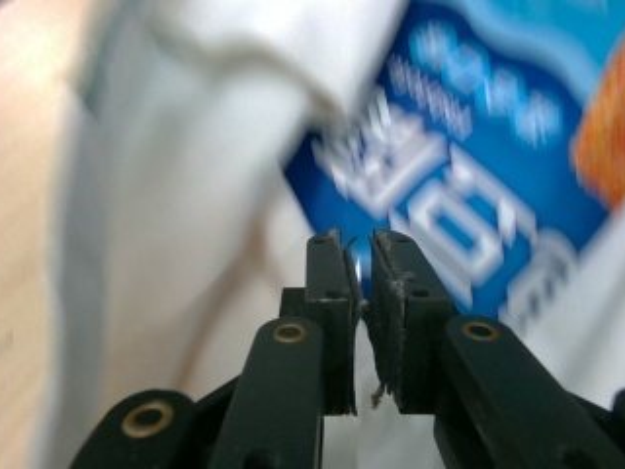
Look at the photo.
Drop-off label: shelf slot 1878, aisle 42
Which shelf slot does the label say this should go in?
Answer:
The label says it should go in shelf slot 1878.
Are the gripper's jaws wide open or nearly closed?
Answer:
Nearly closed
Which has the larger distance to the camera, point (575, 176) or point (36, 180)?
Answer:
point (36, 180)
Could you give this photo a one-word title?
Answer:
Gripper
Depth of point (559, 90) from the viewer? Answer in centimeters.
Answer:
14.5
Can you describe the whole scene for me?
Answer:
A black two-fingered gripper points into the view from the bottom edge. Beyond it, out of focus, is crumpled white material next to a blue printed item with white lettering and a patch of orange. A pale tan surface shows along the left side.
